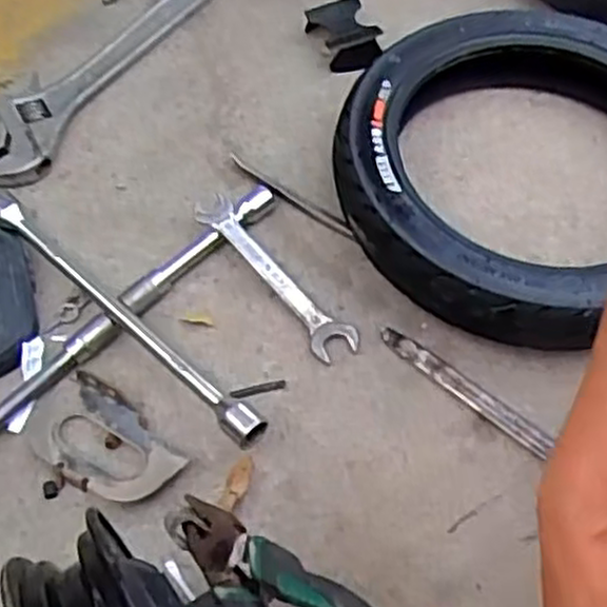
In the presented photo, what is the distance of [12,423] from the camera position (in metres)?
0.63

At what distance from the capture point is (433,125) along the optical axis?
782 mm

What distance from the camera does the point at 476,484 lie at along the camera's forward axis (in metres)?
0.62

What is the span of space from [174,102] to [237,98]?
6.3 cm

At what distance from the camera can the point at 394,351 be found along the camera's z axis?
66.8 cm

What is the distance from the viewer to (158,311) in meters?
0.68

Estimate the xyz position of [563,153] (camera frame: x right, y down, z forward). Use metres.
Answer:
(0.246, -0.142, 0.777)

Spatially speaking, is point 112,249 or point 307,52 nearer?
point 112,249

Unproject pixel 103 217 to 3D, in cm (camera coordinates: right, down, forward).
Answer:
(-18.3, -7.9, 73.4)

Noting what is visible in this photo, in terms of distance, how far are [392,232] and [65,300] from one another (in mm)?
283

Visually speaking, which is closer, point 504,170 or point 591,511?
point 591,511

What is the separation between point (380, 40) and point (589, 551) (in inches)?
22.03

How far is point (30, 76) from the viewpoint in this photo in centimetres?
78.4

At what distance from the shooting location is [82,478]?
1.985 ft

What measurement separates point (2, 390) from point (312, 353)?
0.26 meters

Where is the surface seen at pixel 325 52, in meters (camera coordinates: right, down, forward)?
(0.022, -0.253, 0.813)

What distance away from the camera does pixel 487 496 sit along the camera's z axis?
61.2 cm

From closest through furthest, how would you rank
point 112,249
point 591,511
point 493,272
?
point 591,511
point 493,272
point 112,249

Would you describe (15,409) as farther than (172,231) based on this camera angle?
No

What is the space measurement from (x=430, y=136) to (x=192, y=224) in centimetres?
24.2

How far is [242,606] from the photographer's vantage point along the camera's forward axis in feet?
1.23

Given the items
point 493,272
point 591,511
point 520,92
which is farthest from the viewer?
point 520,92

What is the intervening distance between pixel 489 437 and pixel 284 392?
0.16 meters
